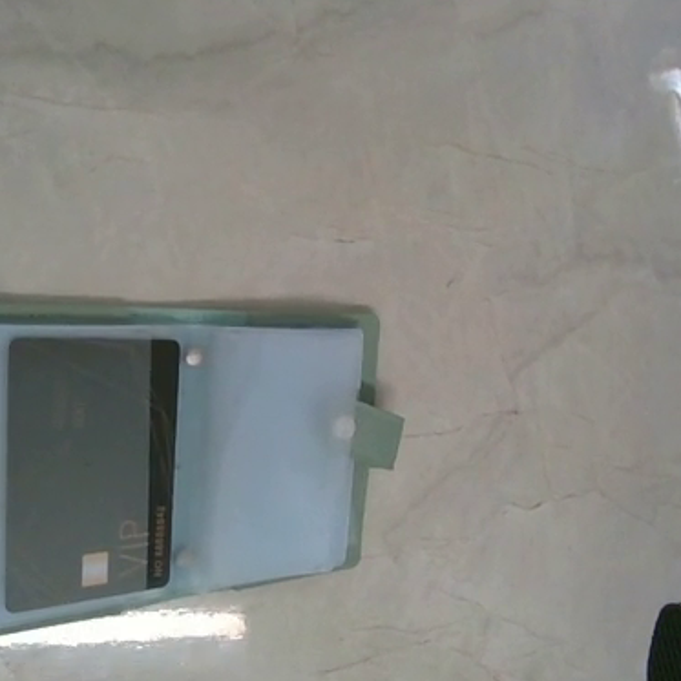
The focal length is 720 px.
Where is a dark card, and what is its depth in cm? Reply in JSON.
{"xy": [94, 462], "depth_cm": 22.7}
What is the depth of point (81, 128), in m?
0.216
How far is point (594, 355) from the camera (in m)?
0.358
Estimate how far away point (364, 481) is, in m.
0.289
